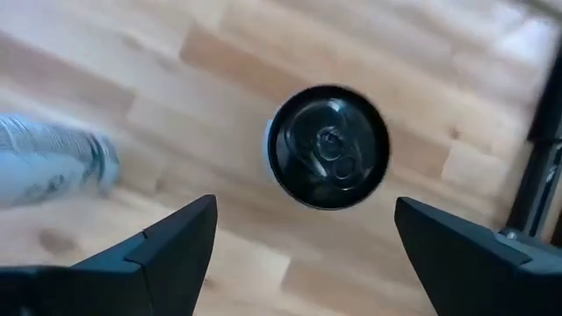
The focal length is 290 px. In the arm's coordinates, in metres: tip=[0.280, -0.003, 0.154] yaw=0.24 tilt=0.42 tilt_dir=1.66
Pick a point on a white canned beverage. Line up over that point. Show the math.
White canned beverage: at (59, 159)
Where the gripper would land: (286, 186)
Gap right in the picture ≈ -0.150 m
Gap up in the picture ≈ 0.020 m
Picture right, in the arm's axes = (cos(yaw), sin(yaw)) = (cos(0.24), sin(0.24)) = (0.971, 0.238)
Picture up, in the arm's axes = (-sin(yaw), cos(yaw)) = (-0.238, 0.971)
Move = gap right × picture right + gap up × picture up = -0.150 × (0.971, 0.238) + 0.020 × (-0.238, 0.971) = (-0.150, -0.016) m
Goal = tip + move = (0.280, -0.003) + (-0.150, -0.016) = (0.130, -0.019) m
Distance to move = √((-0.150)² + (-0.016)²) = 0.151 m
Lined up before the move (within 0.02 m)? 0.151 ≥ 0.02, so no
